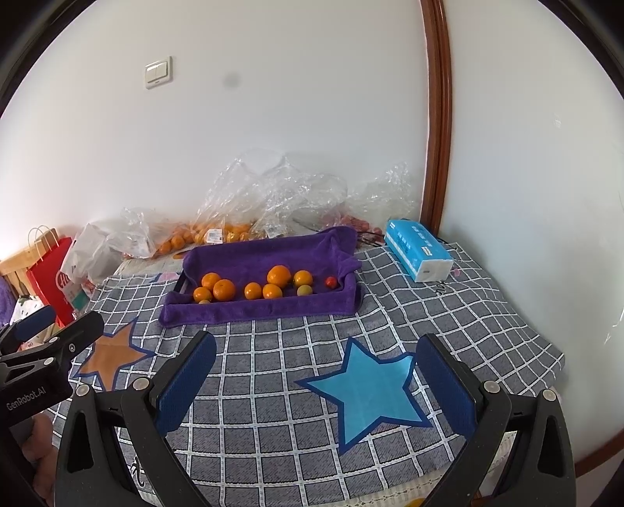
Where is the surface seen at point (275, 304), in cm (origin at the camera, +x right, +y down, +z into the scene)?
(-6.5, 6.0, 37.3)

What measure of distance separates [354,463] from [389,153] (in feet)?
2.354

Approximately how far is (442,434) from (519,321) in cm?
32.8

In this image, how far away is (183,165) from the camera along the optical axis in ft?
1.842

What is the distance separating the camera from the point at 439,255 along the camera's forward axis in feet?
1.386

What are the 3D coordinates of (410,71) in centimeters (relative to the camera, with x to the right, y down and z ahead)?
(27.3, -56.6, 48.8)

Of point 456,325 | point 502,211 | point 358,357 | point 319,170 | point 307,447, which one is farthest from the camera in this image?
point 319,170

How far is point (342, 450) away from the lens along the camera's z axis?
8.22 inches

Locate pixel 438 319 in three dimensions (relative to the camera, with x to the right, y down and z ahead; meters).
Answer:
(0.202, 0.090, 0.356)

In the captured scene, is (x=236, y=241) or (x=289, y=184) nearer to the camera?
(x=289, y=184)

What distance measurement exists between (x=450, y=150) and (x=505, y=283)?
410 mm

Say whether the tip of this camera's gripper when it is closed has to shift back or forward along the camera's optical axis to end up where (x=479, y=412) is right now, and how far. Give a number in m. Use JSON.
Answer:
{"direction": "back", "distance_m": 0.076}

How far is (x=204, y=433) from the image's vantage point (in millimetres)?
214

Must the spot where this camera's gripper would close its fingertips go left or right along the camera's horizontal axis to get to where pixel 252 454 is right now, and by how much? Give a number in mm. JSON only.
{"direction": "left", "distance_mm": 73}

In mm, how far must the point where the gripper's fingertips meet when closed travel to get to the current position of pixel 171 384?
82

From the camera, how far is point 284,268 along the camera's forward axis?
1.416ft

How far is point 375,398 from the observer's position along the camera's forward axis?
0.852 feet

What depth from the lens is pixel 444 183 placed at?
631 millimetres

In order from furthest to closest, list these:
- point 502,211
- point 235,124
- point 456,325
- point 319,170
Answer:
point 319,170
point 235,124
point 502,211
point 456,325

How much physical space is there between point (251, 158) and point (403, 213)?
0.448 m

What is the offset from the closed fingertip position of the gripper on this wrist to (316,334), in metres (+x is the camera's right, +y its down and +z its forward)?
(-0.002, 0.067, 0.224)

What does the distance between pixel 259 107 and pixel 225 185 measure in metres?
0.228

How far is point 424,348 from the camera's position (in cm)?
10.0

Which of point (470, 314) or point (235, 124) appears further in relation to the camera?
point (235, 124)

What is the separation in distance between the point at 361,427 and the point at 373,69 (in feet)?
2.560

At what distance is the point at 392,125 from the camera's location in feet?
1.908

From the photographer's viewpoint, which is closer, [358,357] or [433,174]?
[358,357]
